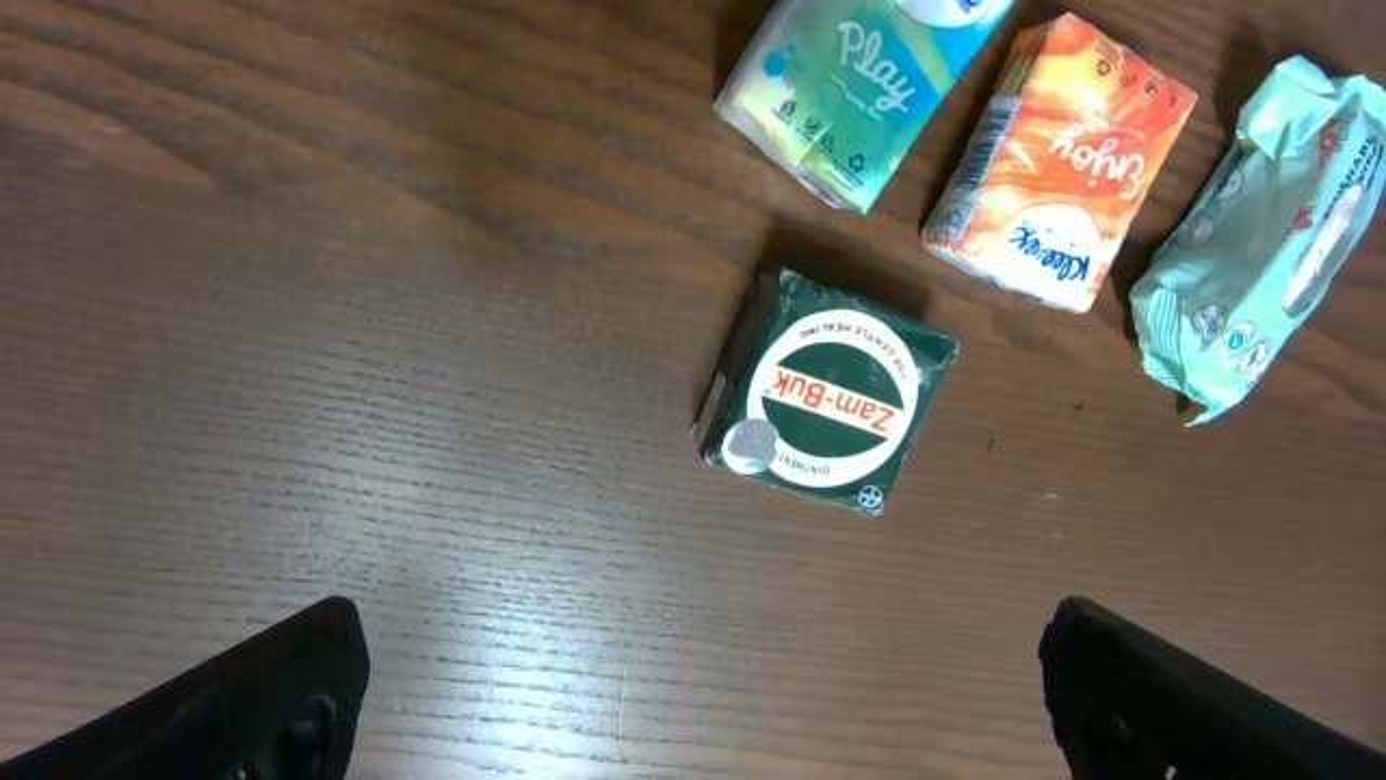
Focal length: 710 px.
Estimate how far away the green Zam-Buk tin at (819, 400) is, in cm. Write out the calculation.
Real size ~ 6.0 cm
Edge pixels: (781, 487), (863, 300)
Size in the image = sqrt((863 - 781)**2 + (487 - 300)**2) = 204 px
Depth = focal length * real size / size in the image = 710 * 6.0 / 204 = 20.9 cm
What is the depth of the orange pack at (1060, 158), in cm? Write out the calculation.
Real size ~ 7.4 cm
Edge pixels: (997, 283), (1119, 46)
Size in the image = sqrt((1119 - 997)**2 + (283 - 46)**2) = 267 px
Depth = focal length * real size / size in the image = 710 * 7.4 / 267 = 19.7 cm
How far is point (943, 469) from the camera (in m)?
0.256
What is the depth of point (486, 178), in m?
0.198
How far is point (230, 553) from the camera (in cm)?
20.5
